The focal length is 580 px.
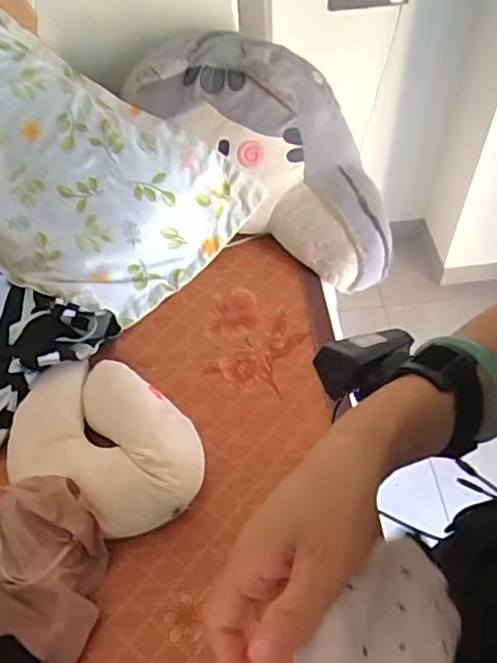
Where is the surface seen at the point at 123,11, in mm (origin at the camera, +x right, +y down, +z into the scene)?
(-251, -636, 1178)

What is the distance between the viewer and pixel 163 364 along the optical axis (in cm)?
98.7

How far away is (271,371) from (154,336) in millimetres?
222

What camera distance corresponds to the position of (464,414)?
1.107 feet

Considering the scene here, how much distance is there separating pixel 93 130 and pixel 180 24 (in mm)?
321

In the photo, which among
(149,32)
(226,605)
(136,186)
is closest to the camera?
(226,605)

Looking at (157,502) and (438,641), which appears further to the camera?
(157,502)

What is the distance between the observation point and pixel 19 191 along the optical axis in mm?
1078

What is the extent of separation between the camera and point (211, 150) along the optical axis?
3.474 feet

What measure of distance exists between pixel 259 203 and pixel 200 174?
0.412ft

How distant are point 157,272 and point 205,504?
46.9cm

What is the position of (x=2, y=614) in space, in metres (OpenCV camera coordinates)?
(-0.323, 0.371, 0.734)

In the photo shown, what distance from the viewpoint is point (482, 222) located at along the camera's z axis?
1.666 metres

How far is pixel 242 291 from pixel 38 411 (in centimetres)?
42.0

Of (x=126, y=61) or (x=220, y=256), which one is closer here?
(x=220, y=256)

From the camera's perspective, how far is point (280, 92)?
1051 millimetres

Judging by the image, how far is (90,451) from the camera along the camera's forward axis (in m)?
0.835

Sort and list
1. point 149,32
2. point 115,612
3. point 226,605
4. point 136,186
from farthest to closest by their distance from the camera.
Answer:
point 149,32 → point 136,186 → point 115,612 → point 226,605

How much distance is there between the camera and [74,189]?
1.052 metres

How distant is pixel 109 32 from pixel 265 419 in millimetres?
882

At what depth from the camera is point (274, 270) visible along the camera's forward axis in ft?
3.663

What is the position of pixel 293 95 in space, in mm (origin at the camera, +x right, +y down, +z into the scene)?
(80, -421, 1054)
